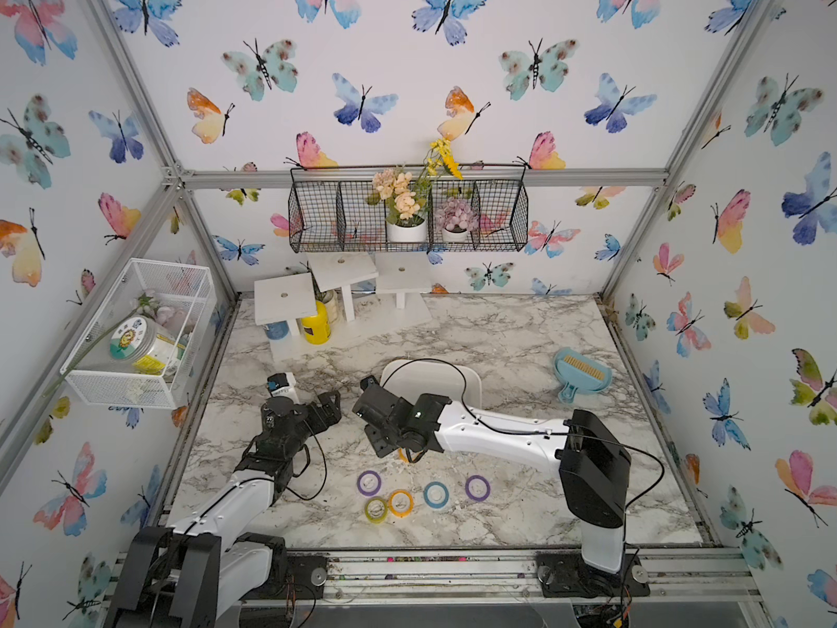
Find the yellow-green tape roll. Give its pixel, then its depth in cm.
(375, 520), 81.8 cm
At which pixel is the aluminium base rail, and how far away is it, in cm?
(691, 578), 75.9 cm
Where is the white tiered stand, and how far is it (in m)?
(291, 299), 1.015 m
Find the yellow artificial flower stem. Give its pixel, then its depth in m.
(440, 155), 0.833 m
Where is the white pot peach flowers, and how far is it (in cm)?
(405, 199), 82.8 cm
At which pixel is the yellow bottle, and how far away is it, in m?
(316, 330), 1.039 m
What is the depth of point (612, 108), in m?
0.86
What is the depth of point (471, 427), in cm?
55.2
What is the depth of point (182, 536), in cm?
45.2
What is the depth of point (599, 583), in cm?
64.2
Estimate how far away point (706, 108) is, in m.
0.83
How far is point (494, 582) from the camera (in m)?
0.75
